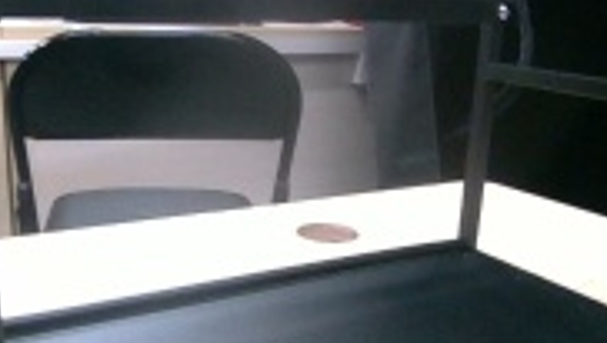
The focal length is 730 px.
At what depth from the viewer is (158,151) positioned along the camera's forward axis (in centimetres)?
169.2

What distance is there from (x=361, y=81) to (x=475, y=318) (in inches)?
59.30

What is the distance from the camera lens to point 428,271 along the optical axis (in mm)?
561

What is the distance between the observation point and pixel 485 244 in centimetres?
67.2

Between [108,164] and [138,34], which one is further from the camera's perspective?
[108,164]

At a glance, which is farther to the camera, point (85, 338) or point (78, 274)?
point (78, 274)

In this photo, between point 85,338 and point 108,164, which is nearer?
point 85,338

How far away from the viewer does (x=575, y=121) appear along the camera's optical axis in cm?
151.7

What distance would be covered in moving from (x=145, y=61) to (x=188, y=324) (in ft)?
2.420

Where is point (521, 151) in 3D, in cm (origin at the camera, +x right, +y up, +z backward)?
(47.6, 4.1, -163.4)

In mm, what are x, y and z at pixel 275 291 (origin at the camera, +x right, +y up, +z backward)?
(-20, -84, -500)

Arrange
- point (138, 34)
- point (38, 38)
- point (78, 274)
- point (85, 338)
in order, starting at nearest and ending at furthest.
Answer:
point (85, 338), point (78, 274), point (138, 34), point (38, 38)

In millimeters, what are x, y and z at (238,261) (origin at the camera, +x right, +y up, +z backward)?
(-54, -75, -592)

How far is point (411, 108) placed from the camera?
1.708m

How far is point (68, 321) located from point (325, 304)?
0.168 meters

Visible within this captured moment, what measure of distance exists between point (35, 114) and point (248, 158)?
785 mm

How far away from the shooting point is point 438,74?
1.707 m

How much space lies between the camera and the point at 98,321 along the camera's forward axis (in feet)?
1.428

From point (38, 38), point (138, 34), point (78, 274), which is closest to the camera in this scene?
point (78, 274)

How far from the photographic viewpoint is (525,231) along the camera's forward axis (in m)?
0.717

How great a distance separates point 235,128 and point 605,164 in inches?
29.46

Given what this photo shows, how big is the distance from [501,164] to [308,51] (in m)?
0.558

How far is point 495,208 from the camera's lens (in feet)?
2.616
